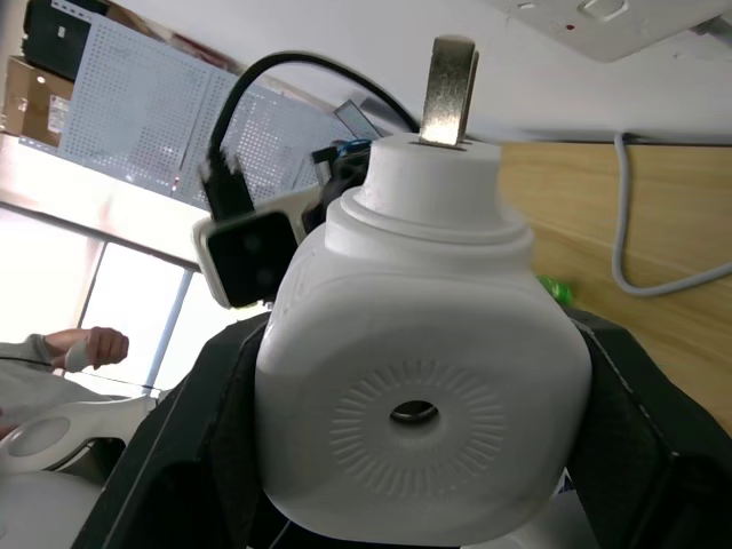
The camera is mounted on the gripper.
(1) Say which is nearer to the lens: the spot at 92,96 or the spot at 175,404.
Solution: spot at 175,404
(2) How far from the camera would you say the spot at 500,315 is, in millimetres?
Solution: 67
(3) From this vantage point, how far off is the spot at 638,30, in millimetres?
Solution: 220
